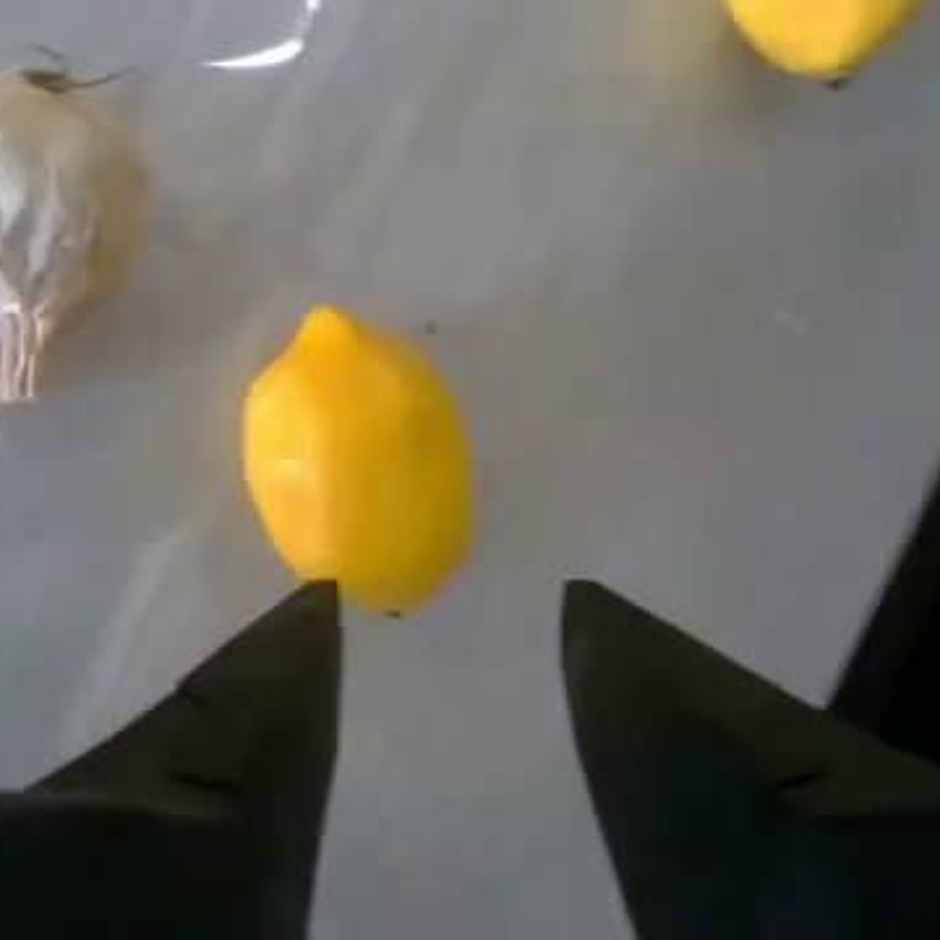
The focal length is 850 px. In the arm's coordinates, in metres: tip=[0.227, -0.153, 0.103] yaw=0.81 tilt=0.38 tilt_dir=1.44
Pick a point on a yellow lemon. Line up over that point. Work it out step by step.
Yellow lemon: at (359, 463)
Where the gripper would land: (329, 529)
Gap right in the picture ≈ 0.005 m
Gap up in the picture ≈ 0.013 m
Picture right, in the arm's axes = (cos(yaw), sin(yaw)) = (cos(0.81), sin(0.81)) = (0.689, 0.724)
Picture up, in the arm's axes = (-sin(yaw), cos(yaw)) = (-0.724, 0.689)
Move = gap right × picture right + gap up × picture up = 0.005 × (0.689, 0.724) + 0.013 × (-0.724, 0.689) = (-0.006, 0.013) m
Goal = tip + move = (0.227, -0.153) + (-0.006, 0.013) = (0.221, -0.140) m
Length of the move = √((-0.006)² + 0.013²) = 0.014 m
Lined up to begin with (within 0.02 m)? 0.014 < 0.02, so yes
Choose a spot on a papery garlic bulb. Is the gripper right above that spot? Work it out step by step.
Papery garlic bulb: at (16, 204)
Where the gripper would land: (329, 529)
Gap right in the picture ≈ -0.058 m
Gap up in the picture ≈ 0.062 m
Picture right, in the arm's axes = (cos(yaw), sin(yaw)) = (cos(0.81), sin(0.81)) = (0.689, 0.724)
Picture up, in the arm's axes = (-sin(yaw), cos(yaw)) = (-0.724, 0.689)
Move = gap right × picture right + gap up × picture up = -0.058 × (0.689, 0.724) + 0.062 × (-0.724, 0.689) = (-0.085, 0.001) m
Goal = tip + move = (0.227, -0.153) + (-0.085, 0.001) = (0.142, -0.152) m
Length of the move = √((-0.085)² + 0.001²) = 0.085 m
Lined up (within 0.02 m)? 0.085 ≥ 0.02, so no
